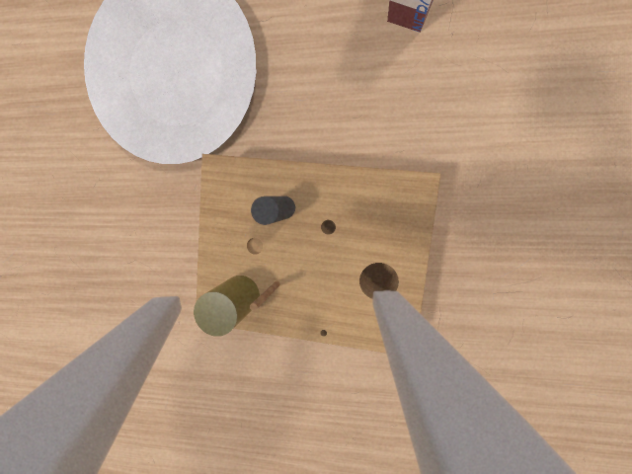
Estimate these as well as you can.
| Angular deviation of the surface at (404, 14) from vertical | 0° |
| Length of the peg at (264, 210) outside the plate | 4 cm |
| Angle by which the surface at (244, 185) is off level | 0° |
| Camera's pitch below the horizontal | 78° |
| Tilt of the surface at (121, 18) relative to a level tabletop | 16° |
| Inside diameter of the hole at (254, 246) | 1 cm |
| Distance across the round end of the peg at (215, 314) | 3 cm |
